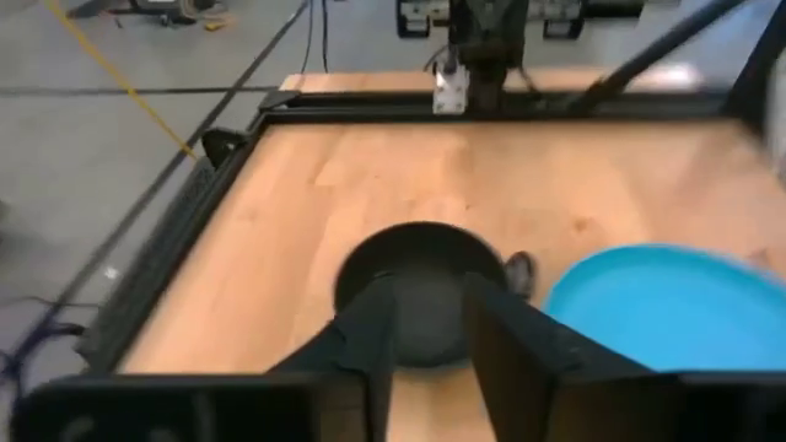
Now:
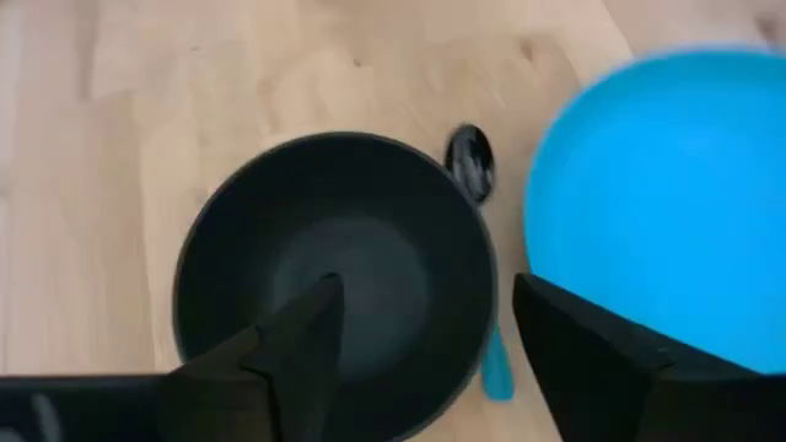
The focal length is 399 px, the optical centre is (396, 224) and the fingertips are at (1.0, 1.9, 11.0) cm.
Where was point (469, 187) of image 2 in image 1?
[516, 283]
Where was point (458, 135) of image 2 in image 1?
[519, 256]
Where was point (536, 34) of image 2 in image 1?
[588, 220]
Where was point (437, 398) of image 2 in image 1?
[444, 360]
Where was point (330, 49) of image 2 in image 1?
[454, 195]
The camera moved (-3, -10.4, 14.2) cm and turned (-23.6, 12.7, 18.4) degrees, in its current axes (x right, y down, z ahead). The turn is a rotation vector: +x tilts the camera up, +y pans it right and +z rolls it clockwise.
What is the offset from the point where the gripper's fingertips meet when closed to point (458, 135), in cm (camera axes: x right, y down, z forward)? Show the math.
In image 1: (519, 256)
Lens distortion: small
Without the rotation = (519, 256) rotated by (23.6, -12.7, -18.4) degrees = (409, 63)
Shift in y = 63 − 135 = -72 px
Pixels from centre = 63 − 224 = -161 px
Depth = (focal length × move down − pixels from centre × move ahead) / shift = (399 × (-10.4) − (-161) × 14.2) / (-72) = (-4149.6 − (-2286.2)) / (-72) = -1863.4 / (-72) = 25.9 cm
Right of the camera = (x − centre x) × depth / focal length = (458 − 396) × 25.9 / 399 = 4.0 cm
Down from the camera = (y − centre y) × depth / focal length = (135 − 224) × 25.9 / 399 = -5.8 cm
Offset = (right, down, depth) − fingertips = (4.0, -5.8, 25.9) − (1.0, 1.9, 11.0) = (3.0, -7.7, 14.9) cm
Between the fingers? no
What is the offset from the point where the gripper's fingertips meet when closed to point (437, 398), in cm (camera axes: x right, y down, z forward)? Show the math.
In image 1: (444, 360)
Lens distortion: small
Without the rotation = (444, 360) rotated by (23.6, -12.7, -18.4) degrees = (368, 186)
Shift in y = 186 − 398 = -212 px
Pixels from centre = 186 − 224 = -38 px
Depth = (focal length × move down − pixels from centre × move ahead) / shift = (399 × (-10.4) − (-38) × 14.2) / (-212) = (-4149.6 − (-539.6)) / (-212) = -3610 / (-212) = 17.0 cm
Right of the camera = (x − centre x) × depth / focal length = (437 − 396) × 17.0 / 399 = 1.7 cm
Down from the camera = (y − centre y) × depth / focal length = (398 − 224) × 17.0 / 399 = 7.4 cm
Offset = (right, down, depth) − fingertips = (1.7, 7.4, 17.0) − (1.0, 1.9, 11.0) = (0.7, 5.5, 6.0) cm
Between the fingers? no
